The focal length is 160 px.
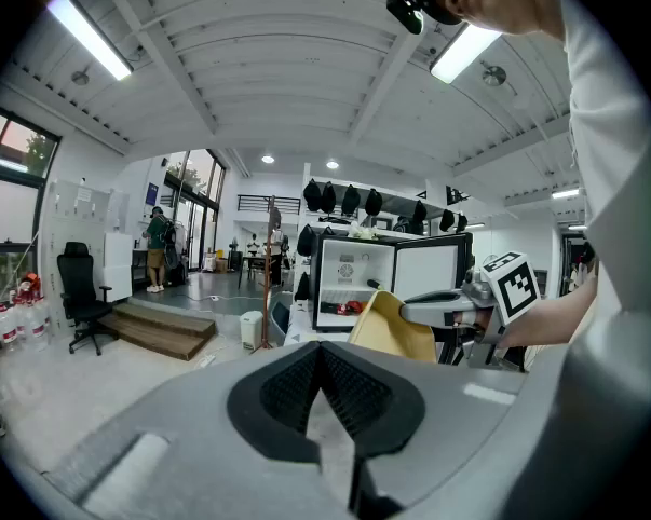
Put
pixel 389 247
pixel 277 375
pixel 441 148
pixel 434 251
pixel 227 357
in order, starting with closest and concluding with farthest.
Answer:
pixel 277 375, pixel 434 251, pixel 389 247, pixel 227 357, pixel 441 148

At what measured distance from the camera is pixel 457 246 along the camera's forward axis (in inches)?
16.67

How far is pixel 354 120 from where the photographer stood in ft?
5.63

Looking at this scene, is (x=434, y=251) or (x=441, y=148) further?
(x=441, y=148)

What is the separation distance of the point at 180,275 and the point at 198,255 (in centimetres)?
207.7

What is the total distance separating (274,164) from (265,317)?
5.90m

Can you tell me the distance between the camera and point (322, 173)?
4745 mm

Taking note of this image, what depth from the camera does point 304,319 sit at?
954 millimetres

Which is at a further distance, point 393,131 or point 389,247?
point 393,131

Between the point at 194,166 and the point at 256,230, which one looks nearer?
the point at 194,166

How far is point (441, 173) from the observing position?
2.41 metres

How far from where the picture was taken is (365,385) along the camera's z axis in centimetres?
6.6

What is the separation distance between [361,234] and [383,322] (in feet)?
2.17

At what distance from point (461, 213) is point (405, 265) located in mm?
1803

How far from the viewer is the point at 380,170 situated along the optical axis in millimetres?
4410

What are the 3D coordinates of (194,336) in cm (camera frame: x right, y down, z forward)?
(-155.7, 91.7, 151.9)

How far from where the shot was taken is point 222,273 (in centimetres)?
483.2

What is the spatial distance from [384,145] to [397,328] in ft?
9.13

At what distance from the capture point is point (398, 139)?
1.99m

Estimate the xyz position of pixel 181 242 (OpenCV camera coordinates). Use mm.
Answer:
(-3741, -476, 3397)

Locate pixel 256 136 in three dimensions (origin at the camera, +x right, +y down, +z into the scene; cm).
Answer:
(-91.9, -168.3, 179.2)

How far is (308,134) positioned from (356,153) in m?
0.76

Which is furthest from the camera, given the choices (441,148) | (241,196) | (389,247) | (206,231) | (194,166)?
(241,196)
